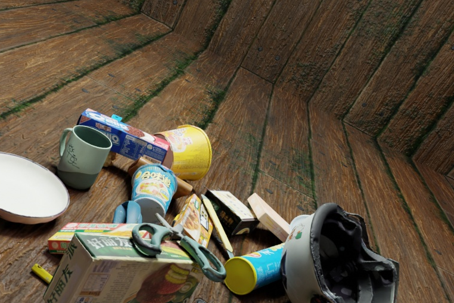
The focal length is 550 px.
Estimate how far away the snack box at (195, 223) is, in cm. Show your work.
Opposite edges: (174, 217), (209, 241)
True span ≈ 8.7 cm
Span in pixels = √((209 − 174)² + (241 − 217)²) = 42 px
Depth = focal length × true span / span in pixels = 550 × 8.7 / 42 = 113.9 cm
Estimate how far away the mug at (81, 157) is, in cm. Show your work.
Opposite edges: (83, 125), (83, 190)
True span ≈ 13.0 cm
Span in pixels = 190 − 125 = 65 px
Depth = focal length × true span / span in pixels = 550 × 13.0 / 65 = 110.0 cm
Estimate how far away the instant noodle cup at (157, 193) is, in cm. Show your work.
Opposite edges: (154, 163), (154, 224)
True span ≈ 12.3 cm
Span in pixels = 224 − 163 = 61 px
Depth = focal length × true span / span in pixels = 550 × 12.3 / 61 = 110.9 cm
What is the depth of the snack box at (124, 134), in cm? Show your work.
Opposite edges: (77, 124), (170, 163)
True span ≈ 22.4 cm
Span in pixels = √((170 − 77)² + (163 − 124)²) = 101 px
Depth = focal length × true span / span in pixels = 550 × 22.4 / 101 = 122.0 cm
